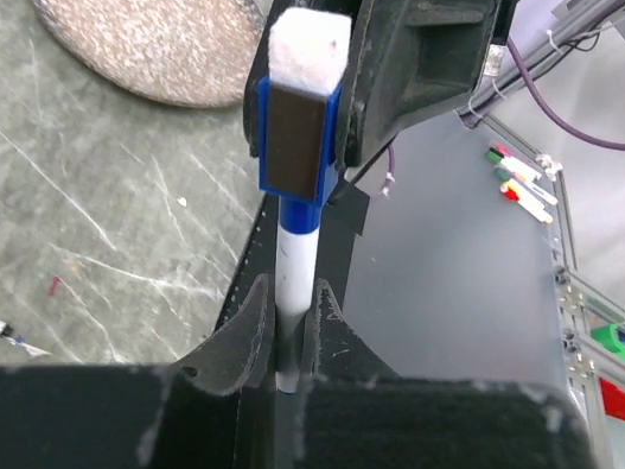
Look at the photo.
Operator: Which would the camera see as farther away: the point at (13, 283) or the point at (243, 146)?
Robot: The point at (243, 146).
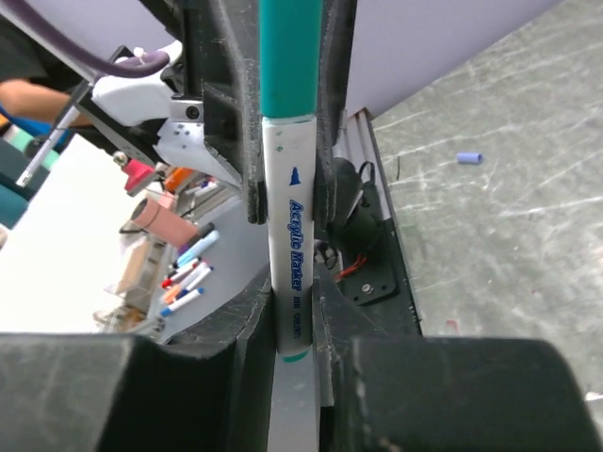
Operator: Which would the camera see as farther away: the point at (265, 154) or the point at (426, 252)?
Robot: The point at (426, 252).
